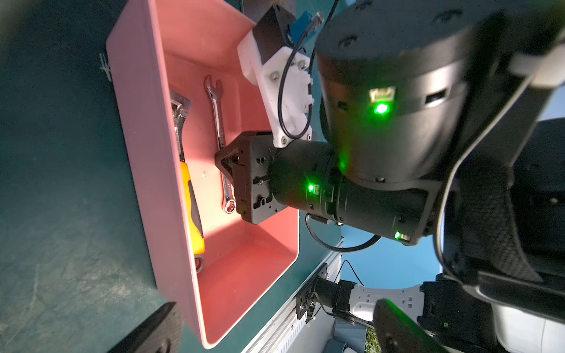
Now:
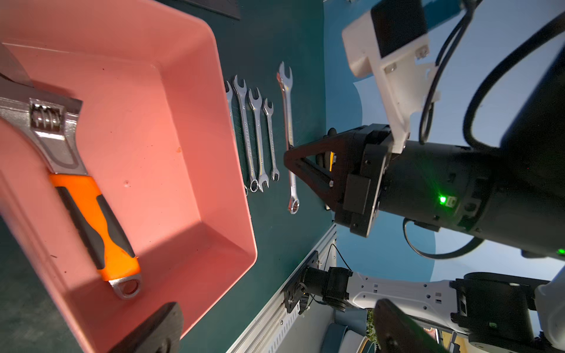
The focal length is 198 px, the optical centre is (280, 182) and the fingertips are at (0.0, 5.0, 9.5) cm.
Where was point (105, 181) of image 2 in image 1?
[192, 169]
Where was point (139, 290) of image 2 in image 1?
[202, 268]
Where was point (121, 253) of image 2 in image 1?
[196, 232]
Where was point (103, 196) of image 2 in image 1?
[191, 181]
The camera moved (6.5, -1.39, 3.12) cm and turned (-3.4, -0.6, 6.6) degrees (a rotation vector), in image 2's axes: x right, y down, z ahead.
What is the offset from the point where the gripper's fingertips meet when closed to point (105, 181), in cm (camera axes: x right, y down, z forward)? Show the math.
Match in image 1: (192, 169)
Lens distortion: small
Corrected for the turn = (192, 169) rotated by (3.4, 0.6, -6.6) degrees = (193, 167)
Shift in x = 193 - 105 = 88 px
Pixels from centre = 193 - 280 = -87 px
Depth = (focal length * move right - pixels from centre * move ahead) / shift = (198 * 6.5 - (-87) * 3.12) / 88 = (1287 - (-271.44)) / 88 = 1558.44 / 88 = 17.7 cm
Right of the camera = (x - centre x) * depth / focal length = (105 - 280) * 17.7 / 198 = -15.6 cm
Down from the camera = (y - centre y) * depth / focal length = (181 - 182) * 17.7 / 198 = -0.1 cm
From the fingertips = (right, down, depth) - fingertips = (-15.6, -0.1, 17.7) - (0.0, 5.0, 9.5) = (-15.6, -5.1, 8.2) cm
If I closed now, would that point be between the fingertips? no
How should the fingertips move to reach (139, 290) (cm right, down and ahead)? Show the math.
Match in image 1: (202, 268)
Lens distortion: small
Corrected for the turn = (202, 268) rotated by (3.4, 0.6, -6.6) degrees = (216, 262)
Shift in x = 216 - 139 = 77 px
Pixels from centre = 216 - 280 = -64 px
Depth = (focal length * move right - pixels from centre * move ahead) / shift = (198 * 6.5 - (-64) * 3.12) / 77 = (1287 - (-199.68)) / 77 = 1486.68 / 77 = 19.3 cm
Right of the camera ≈ -13.8 cm
Down from the camera ≈ 9.8 cm
From the fingertips = (right, down, depth) - fingertips = (-13.8, 9.8, 19.3) - (0.0, 5.0, 9.5) = (-13.8, 4.8, 9.8) cm
If I closed now, would that point be between the fingertips? no
